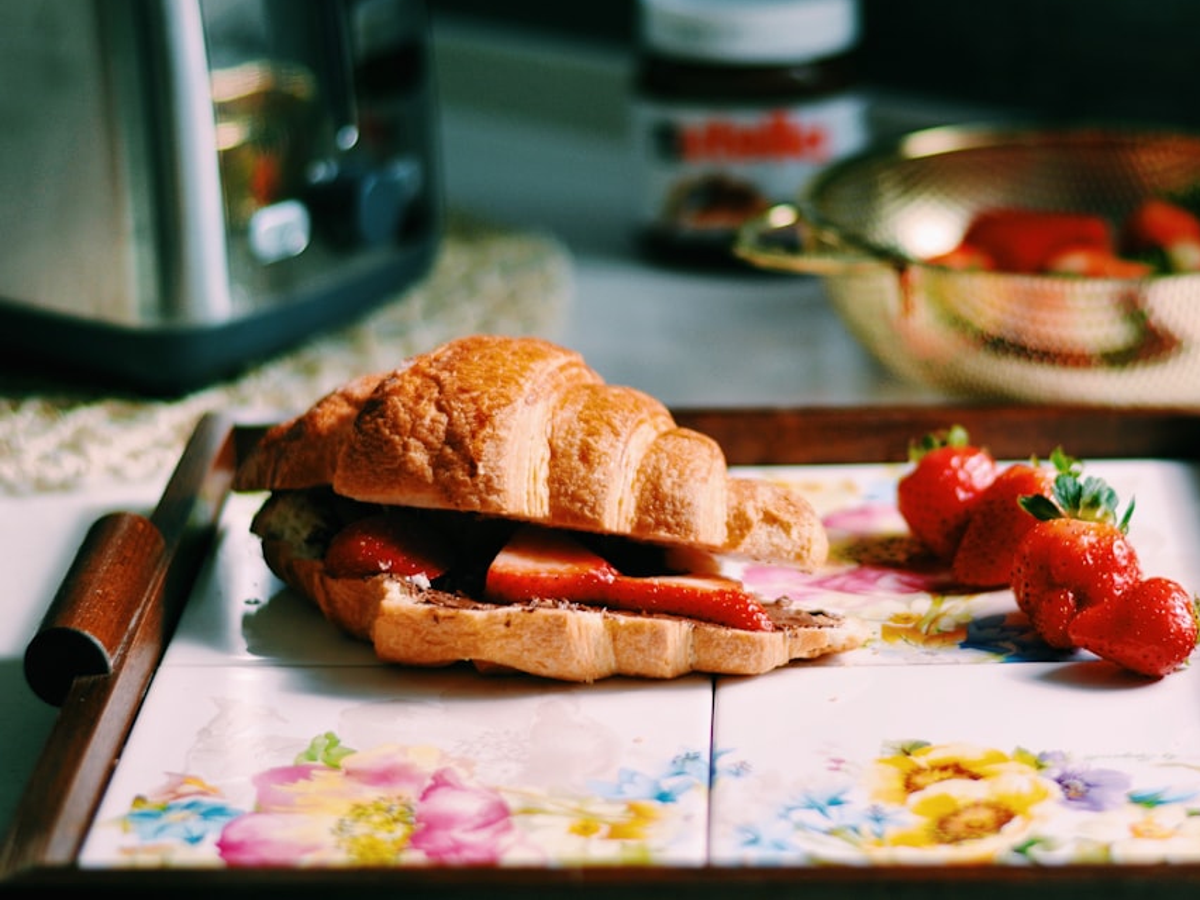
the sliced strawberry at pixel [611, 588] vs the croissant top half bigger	The croissant top half
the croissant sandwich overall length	16 centimeters
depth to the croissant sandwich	66 centimeters
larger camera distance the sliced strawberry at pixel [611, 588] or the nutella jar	The nutella jar
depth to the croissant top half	65 centimeters
